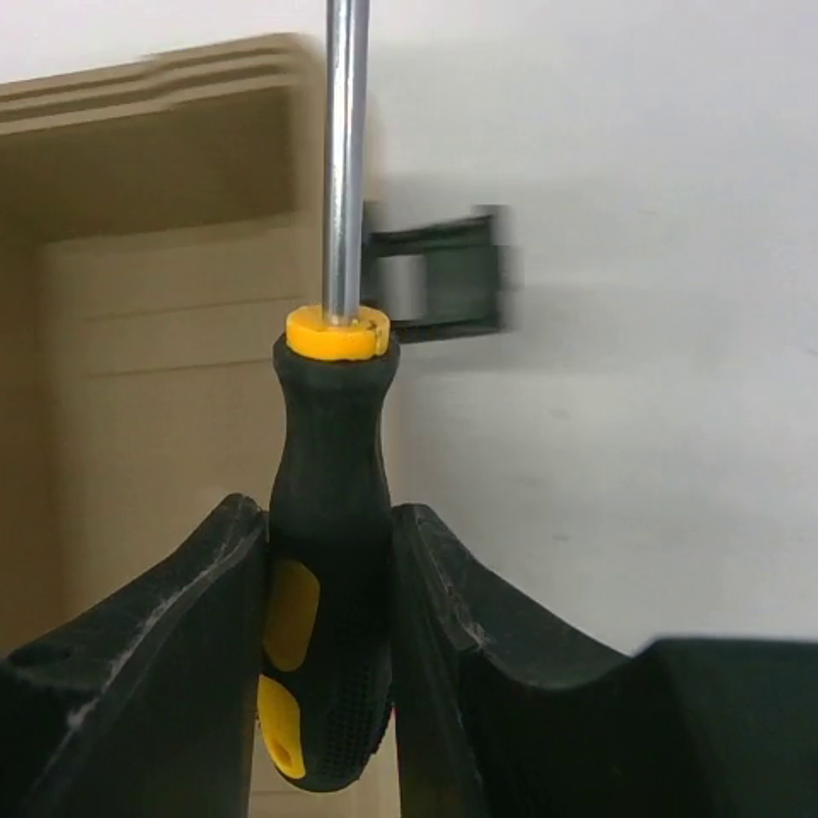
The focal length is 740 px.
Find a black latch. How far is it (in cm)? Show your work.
Location: (450, 254)
Edge pixels: (430, 226), (436, 340)
Size in the image = sqrt((436 - 430)**2 + (340 - 226)**2) = 114 px
Actual size ~ 4.9 cm
Distance = focal length * actual size / size in the image = 740 * 4.9 / 114 = 31.8 cm
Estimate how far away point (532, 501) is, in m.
0.439
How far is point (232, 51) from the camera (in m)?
0.286
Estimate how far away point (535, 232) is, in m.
0.441
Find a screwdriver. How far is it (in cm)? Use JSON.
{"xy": [324, 682], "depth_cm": 12.7}
